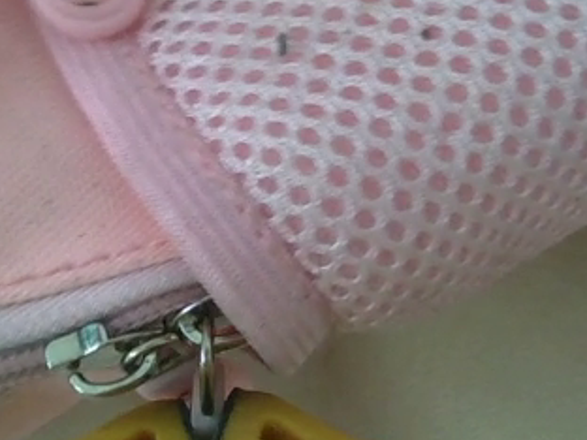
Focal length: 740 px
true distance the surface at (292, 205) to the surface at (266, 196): 0.4 cm.
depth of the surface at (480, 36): 10.2 cm.
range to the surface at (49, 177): 9.9 cm.
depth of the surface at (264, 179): 9.4 cm.
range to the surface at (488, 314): 20.0 cm.
